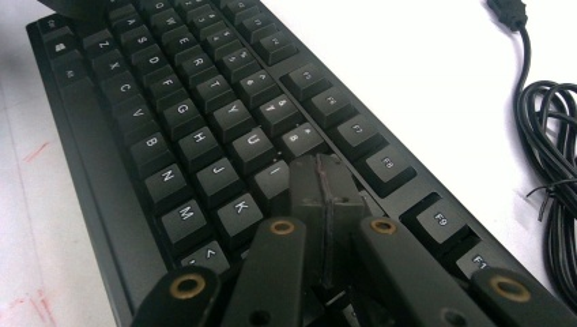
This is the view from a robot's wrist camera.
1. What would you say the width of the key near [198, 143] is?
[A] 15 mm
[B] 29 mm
A
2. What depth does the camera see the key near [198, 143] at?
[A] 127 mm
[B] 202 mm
A
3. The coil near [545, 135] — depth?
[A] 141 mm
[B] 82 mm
A
